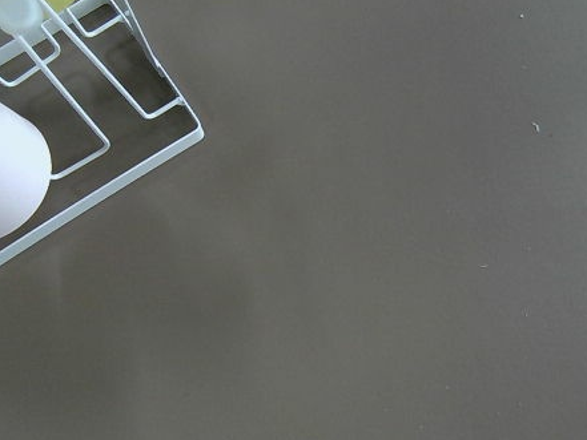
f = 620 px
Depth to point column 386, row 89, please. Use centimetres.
The depth of point column 386, row 89 is 43.1 centimetres.

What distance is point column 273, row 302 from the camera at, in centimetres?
Measured from the camera, point column 273, row 302 is 39.0 centimetres away.

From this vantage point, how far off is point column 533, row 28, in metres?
Point column 533, row 28 lies at roughly 0.442 metres from the camera.

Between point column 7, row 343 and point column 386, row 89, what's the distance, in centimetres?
The distance from point column 7, row 343 to point column 386, row 89 is 29.8 centimetres.

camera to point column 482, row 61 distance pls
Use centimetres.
The distance between the lens and point column 482, row 61 is 43.5 centimetres.

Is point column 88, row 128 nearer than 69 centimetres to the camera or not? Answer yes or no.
Yes

